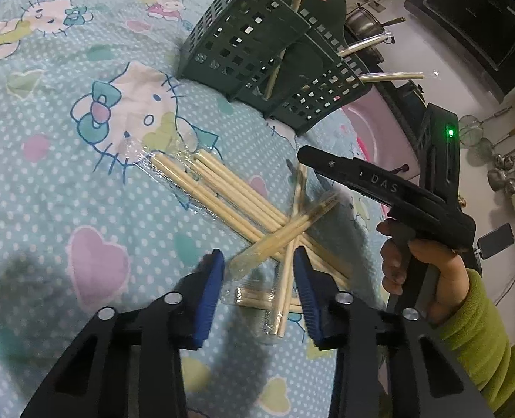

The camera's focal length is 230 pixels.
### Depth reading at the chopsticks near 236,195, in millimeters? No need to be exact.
151mm

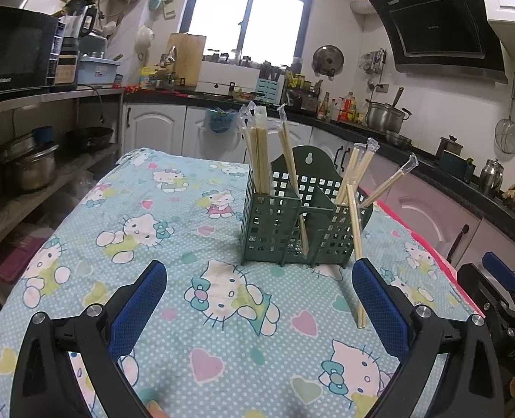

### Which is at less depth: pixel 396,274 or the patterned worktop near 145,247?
the patterned worktop near 145,247

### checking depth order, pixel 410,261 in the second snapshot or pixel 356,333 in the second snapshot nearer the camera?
pixel 356,333 in the second snapshot

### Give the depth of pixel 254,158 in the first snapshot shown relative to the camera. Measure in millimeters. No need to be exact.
183mm

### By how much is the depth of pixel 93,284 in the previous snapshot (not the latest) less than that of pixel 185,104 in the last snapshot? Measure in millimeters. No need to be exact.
1129mm

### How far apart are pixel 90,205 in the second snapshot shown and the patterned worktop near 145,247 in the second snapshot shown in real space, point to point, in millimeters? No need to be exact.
169mm

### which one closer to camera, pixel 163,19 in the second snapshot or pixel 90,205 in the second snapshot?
pixel 90,205 in the second snapshot

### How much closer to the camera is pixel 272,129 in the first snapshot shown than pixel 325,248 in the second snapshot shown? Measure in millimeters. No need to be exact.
91mm

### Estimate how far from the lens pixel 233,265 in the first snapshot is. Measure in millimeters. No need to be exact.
128mm

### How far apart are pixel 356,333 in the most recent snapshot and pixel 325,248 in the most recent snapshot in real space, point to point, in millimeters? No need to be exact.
132mm

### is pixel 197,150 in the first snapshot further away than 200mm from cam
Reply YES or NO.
NO

